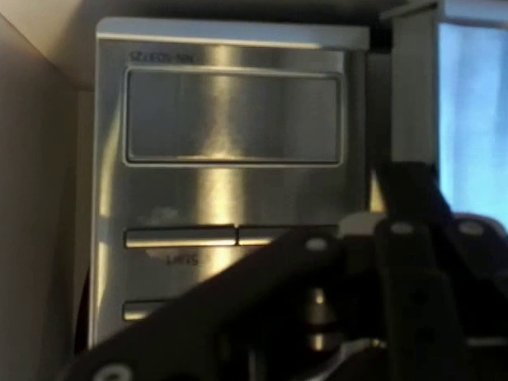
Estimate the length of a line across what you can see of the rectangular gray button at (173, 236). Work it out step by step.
True span: about 3.3 cm
Endpoints: (124, 238), (236, 235)
Apparent span = sqrt((236 - 124)^2 + (238 - 235)^2) = 112 px
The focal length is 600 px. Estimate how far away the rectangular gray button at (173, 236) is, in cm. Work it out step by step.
Depth = focal length * true span / apparent span = 600 * 3.3 / 112 = 17.7 cm
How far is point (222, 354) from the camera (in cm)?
9.3
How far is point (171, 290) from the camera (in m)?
0.183
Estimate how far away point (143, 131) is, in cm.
18.2
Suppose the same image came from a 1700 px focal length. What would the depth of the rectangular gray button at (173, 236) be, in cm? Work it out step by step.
Depth = focal length * true span / apparent span = 1700 * 3.3 / 112 = 50.1 cm
